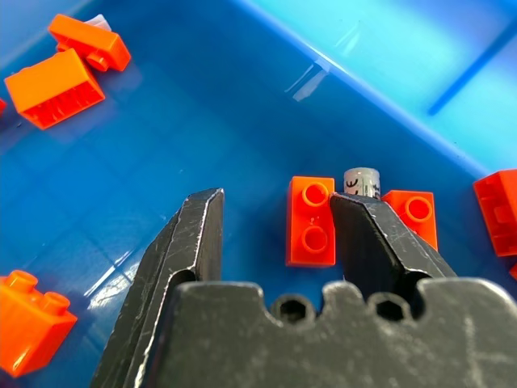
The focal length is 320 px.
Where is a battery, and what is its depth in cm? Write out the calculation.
Pixel: (361, 180)
Edges: (344, 179), (380, 184)
Span in the image = √((380 − 344)² + (184 − 179)²) = 36 px
Actual span ≈ 1.4 cm
Distance from the camera = focal length × actual span ÷ span in the image = 320 × 1.4 ÷ 36 = 12.4 cm
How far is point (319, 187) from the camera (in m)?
0.119
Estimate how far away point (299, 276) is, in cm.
12.5
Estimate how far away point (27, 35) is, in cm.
16.0
